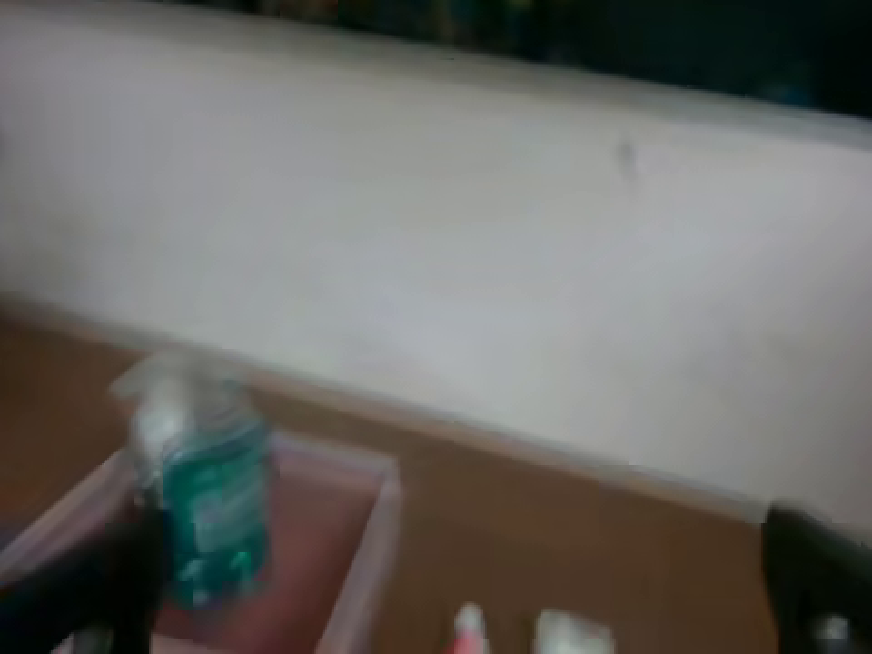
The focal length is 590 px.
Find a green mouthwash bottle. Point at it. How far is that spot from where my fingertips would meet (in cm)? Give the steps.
Where the fingertips would meet: pixel (447, 541), depth ~ 9.5 cm
Green mouthwash bottle: pixel (197, 447), depth ~ 38.3 cm
Ahead = object depth - fingertip depth = 38.3 - 9.5 = 28.8 cm
Right of the fingertips ~ -16.4 cm
Down from the fingertips ~ 4.5 cm
Total distance = sqrt(ahead**2 + right**2 + down**2) = sqrt(28.8**2 + (-16.4)**2 + 4.5**2) = 33.4 cm
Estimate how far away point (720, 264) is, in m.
0.569
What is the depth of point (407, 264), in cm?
65.2
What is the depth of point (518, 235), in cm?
60.9
